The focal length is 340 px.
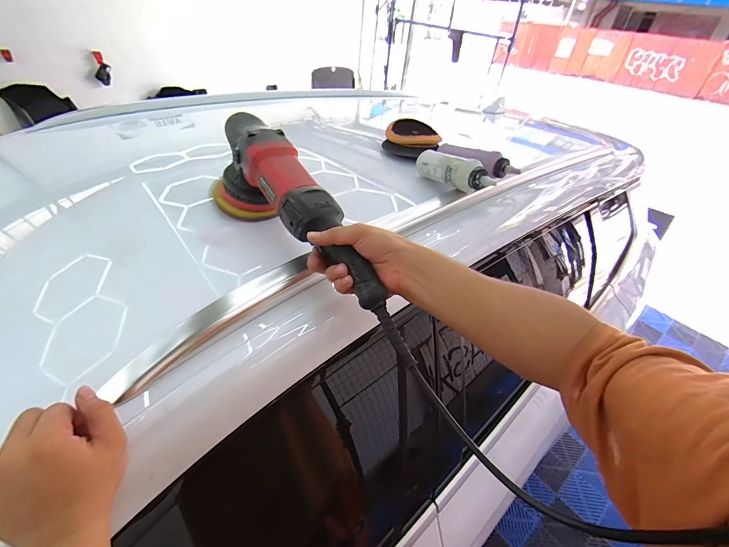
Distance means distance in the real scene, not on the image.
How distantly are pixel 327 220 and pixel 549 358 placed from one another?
29.1 centimetres

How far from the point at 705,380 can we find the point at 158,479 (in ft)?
1.744

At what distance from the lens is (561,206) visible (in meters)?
2.436

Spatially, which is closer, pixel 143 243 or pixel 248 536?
pixel 248 536

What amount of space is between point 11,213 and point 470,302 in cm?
239.3

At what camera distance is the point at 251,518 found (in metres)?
0.670

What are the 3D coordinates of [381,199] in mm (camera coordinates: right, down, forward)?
(123, -530, 2411)

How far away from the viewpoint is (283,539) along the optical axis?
0.698m

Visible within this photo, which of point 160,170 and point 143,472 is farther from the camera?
point 160,170

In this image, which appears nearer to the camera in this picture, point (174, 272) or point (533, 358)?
point (533, 358)

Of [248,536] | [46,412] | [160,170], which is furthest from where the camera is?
[160,170]

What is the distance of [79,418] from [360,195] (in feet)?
7.575

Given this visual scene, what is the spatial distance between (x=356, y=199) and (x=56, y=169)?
6.336ft

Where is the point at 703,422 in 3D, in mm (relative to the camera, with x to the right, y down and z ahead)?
(224, 99, 224)

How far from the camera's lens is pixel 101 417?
30.7cm

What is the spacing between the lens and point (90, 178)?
2.150 meters

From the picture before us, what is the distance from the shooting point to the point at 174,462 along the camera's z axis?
408 mm

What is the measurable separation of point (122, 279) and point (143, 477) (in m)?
1.142

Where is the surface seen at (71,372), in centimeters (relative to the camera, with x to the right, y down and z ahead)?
(-77.8, 26.4, 89.8)

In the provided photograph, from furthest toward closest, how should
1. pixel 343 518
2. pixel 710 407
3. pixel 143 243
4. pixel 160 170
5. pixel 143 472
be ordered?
pixel 160 170 → pixel 143 243 → pixel 343 518 → pixel 143 472 → pixel 710 407

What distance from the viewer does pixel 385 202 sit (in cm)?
242.1

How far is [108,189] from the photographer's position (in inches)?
76.76

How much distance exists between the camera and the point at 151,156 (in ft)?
7.888
